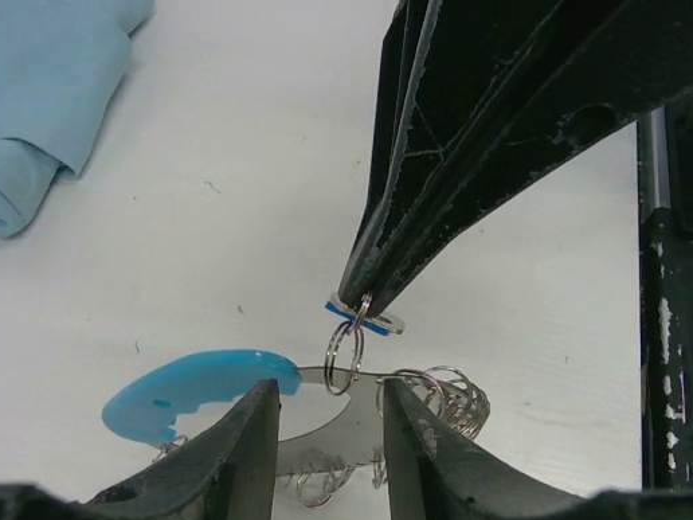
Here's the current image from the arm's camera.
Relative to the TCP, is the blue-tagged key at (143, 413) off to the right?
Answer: Nope.
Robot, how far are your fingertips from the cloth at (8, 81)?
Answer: 40.2 cm.
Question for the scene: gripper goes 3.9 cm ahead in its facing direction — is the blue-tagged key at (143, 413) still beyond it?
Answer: Nope.
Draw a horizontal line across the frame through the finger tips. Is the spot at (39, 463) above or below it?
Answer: Below.
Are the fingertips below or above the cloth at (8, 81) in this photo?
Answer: Below.
